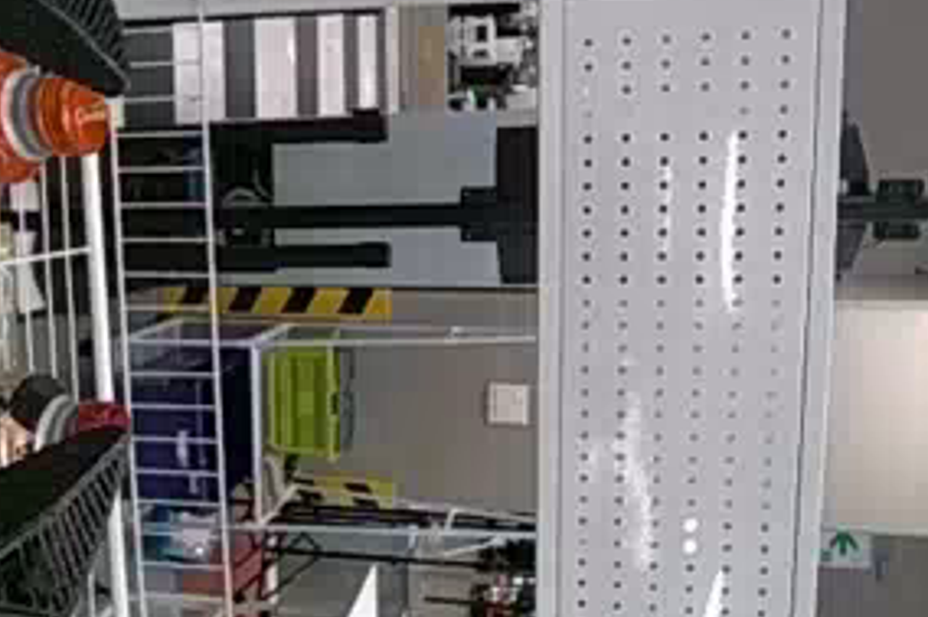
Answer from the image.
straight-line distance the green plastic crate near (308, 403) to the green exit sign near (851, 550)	244.8 cm.
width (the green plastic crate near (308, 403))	22.0 cm.
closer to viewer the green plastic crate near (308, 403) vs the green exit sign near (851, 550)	The green plastic crate.
